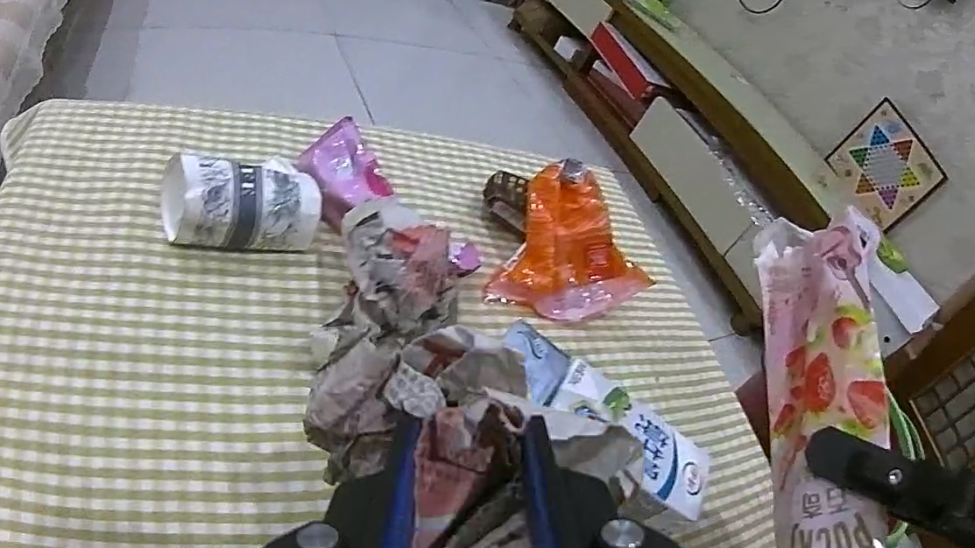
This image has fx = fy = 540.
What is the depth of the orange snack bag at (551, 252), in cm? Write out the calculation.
Real size ≈ 9.8 cm
Endpoints: (485, 289), (610, 220)
Size in the image = √((610 − 485)² + (289 − 220)²) = 143 px
Distance from the camera = focal length × real size ÷ size in the image = 540 × 9.8 ÷ 143 = 37.0 cm
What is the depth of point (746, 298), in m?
1.267
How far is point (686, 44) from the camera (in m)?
1.449
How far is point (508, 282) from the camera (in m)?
0.353
